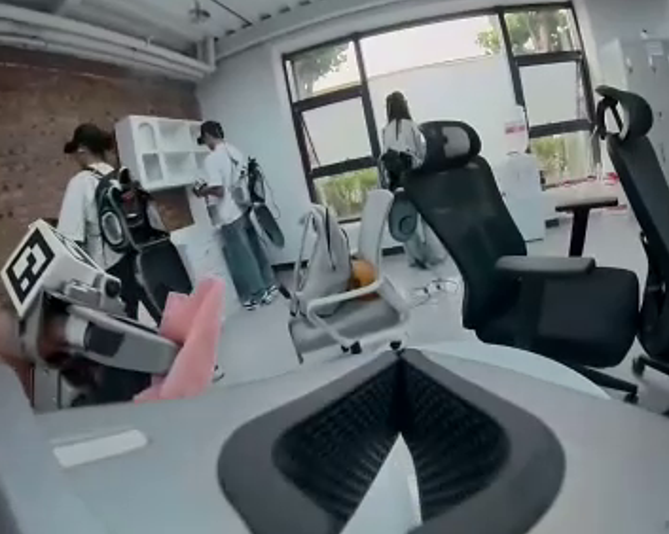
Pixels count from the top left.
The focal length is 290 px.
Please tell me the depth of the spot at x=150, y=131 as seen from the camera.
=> 247.5 centimetres
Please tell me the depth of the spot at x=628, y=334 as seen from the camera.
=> 54.9 centimetres
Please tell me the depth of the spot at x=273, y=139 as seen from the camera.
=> 334.8 centimetres
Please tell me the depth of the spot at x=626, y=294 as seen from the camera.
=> 63.9 centimetres
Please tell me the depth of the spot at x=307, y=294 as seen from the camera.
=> 119.3 centimetres
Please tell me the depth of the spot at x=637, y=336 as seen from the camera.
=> 57.0 centimetres
